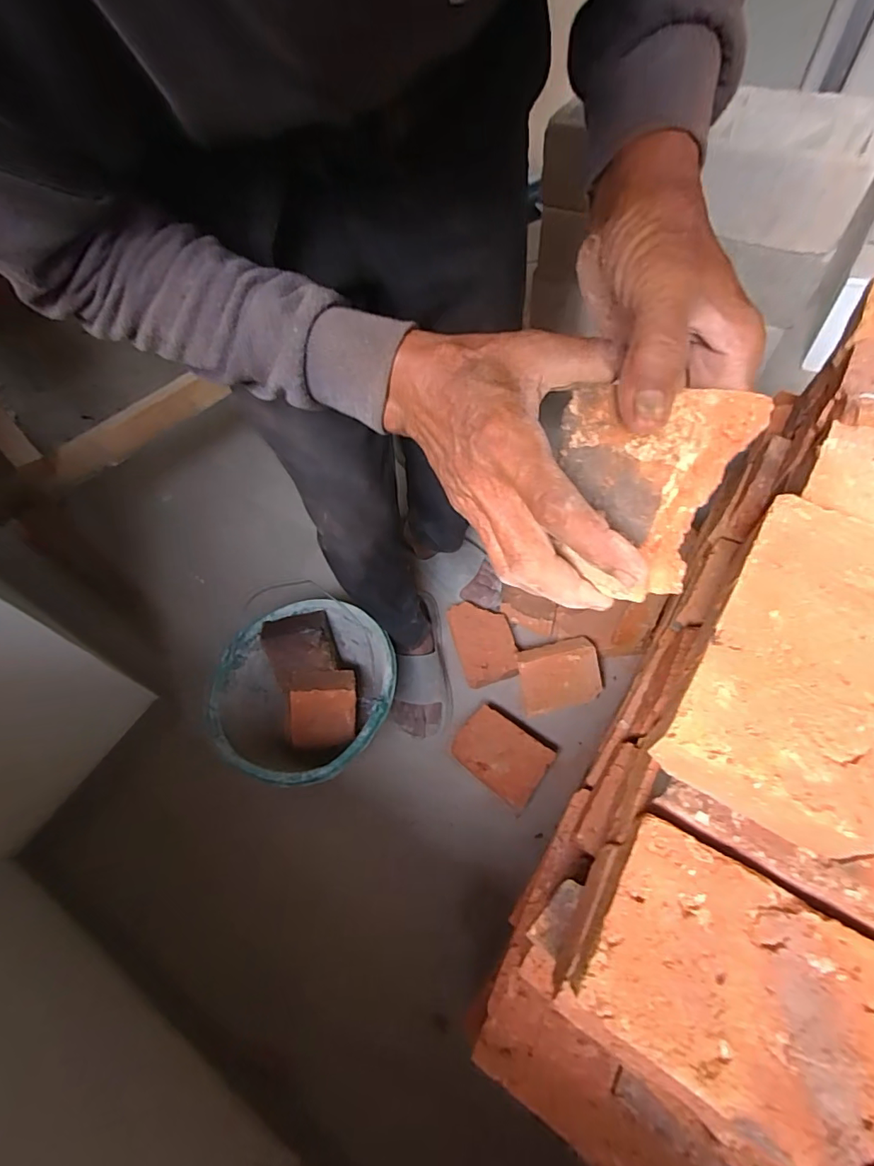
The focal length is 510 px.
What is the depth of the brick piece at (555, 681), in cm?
85.3
